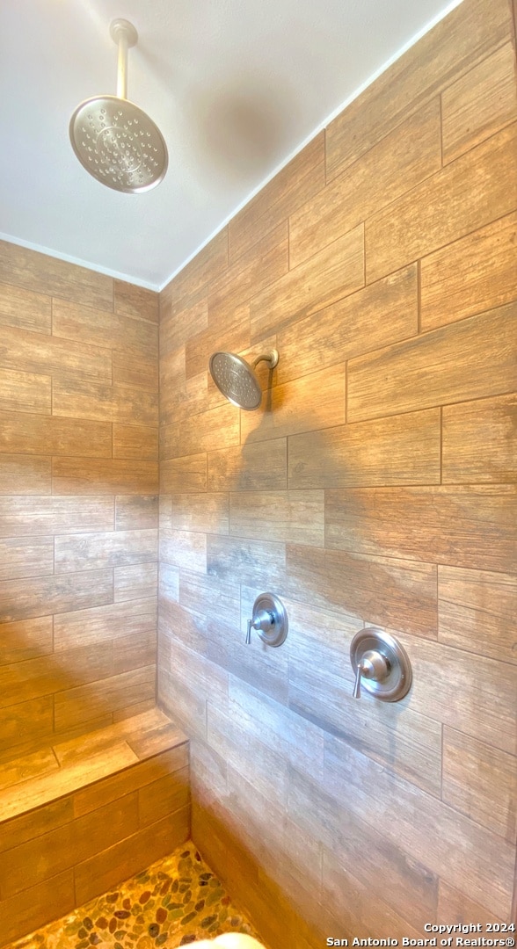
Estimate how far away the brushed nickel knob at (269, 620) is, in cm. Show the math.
Edges: (267, 592), (267, 646)
Physical span ≈ 15.6 cm
Span in the image = 646 − 592 = 54 px
Focal length ≈ 390 px
Depth = focal length × physical span ÷ span in the image = 390 × 15.6 ÷ 54 = 112.7 cm
